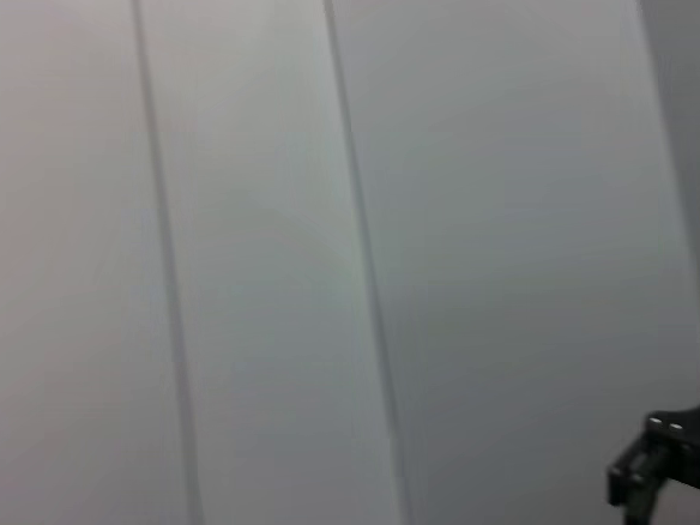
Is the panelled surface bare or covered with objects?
The panelled surface is bare.

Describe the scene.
A plain, pale grey-white panelled surface fills almost the whole view, crossed by long, slightly slanted grooves. A dark mechanical part, probably the gripper, pokes in at the lower right. The picture is rather blurry.

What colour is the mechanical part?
The mechanical part is black.

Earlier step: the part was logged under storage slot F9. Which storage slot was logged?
The part was logged under storage slot F9.

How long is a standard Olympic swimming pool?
An Olympic swimming pool is 50 metres long.

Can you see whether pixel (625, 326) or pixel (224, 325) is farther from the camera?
pixel (625, 326)

